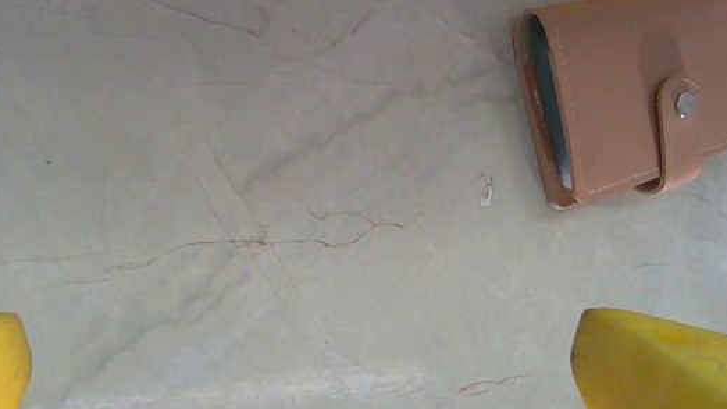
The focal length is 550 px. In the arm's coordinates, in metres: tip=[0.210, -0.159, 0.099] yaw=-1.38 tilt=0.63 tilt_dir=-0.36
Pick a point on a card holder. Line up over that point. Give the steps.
Card holder: pixel (647, 61)
Where the gripper would land: (201, 265)
Offset right in the picture ≈ 0.163 m
Offset up in the picture ≈ 0.070 m
Picture right, in the arm's axes = (cos(yaw), sin(yaw)) = (cos(-1.38), sin(-1.38)) = (0.190, -0.982)
Picture up, in the arm's axes = (-sin(yaw), cos(yaw)) = (0.982, 0.190)
Move = offset right × picture right + offset up × picture up = 0.163 × (0.190, -0.982) + 0.070 × (0.982, 0.190) = (0.100, -0.147) m
Goal = tip + move = (0.210, -0.159) + (0.100, -0.147) = (0.310, -0.306) m
Length of the move = √(0.100² + (-0.147)²) = 0.178 m
Lined up already (within 0.02 m)? 0.178 ≥ 0.02, so no
